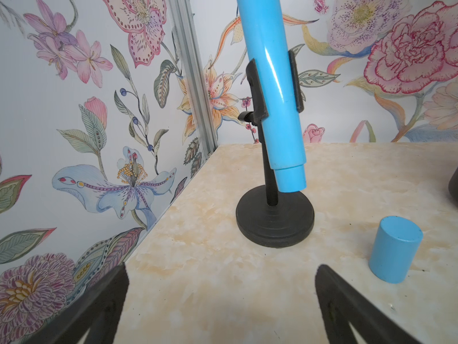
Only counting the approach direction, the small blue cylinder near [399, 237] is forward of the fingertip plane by 6 cm.
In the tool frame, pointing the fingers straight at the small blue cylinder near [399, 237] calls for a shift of 15 cm right and 4 cm down.
